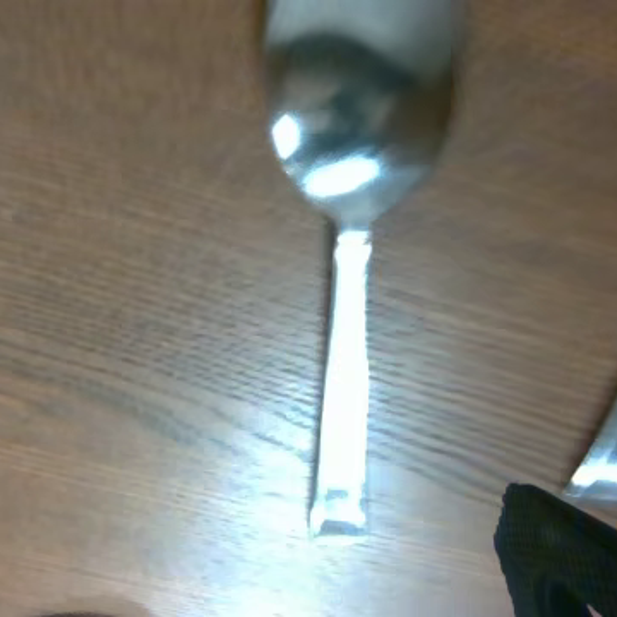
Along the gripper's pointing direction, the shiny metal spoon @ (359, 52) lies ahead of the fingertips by 7 centimetres.
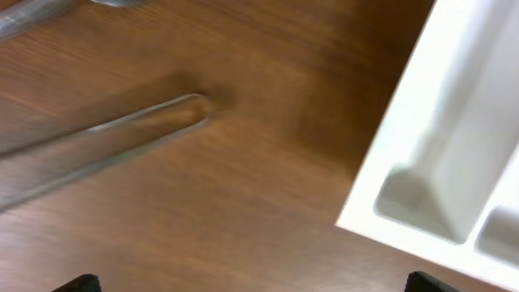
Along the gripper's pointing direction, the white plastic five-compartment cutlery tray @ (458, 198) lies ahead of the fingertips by 12 centimetres.
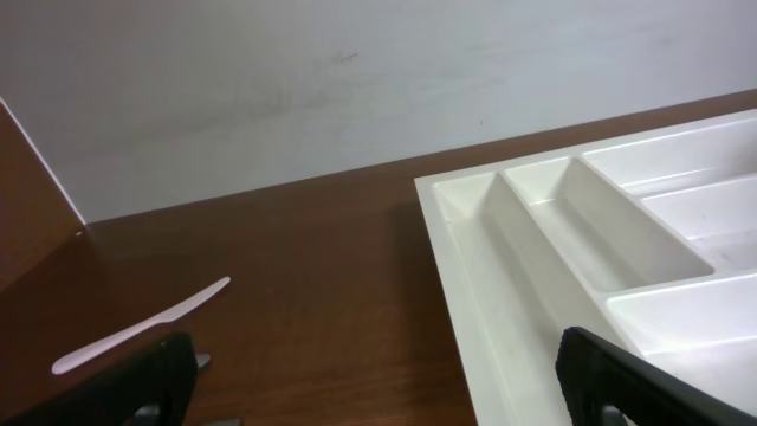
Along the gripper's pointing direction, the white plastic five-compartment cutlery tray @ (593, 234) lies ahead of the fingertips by 25 centimetres.
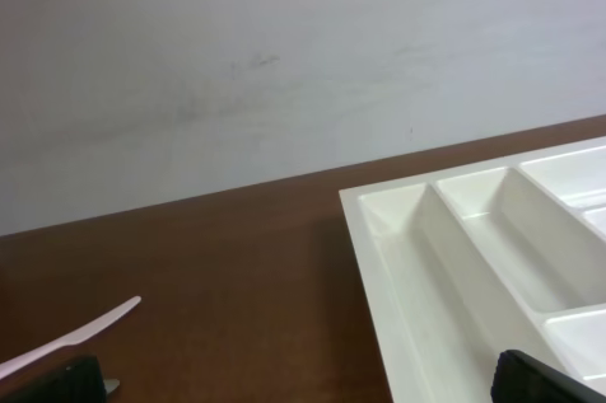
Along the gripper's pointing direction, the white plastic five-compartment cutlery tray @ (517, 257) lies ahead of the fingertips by 25 centimetres.
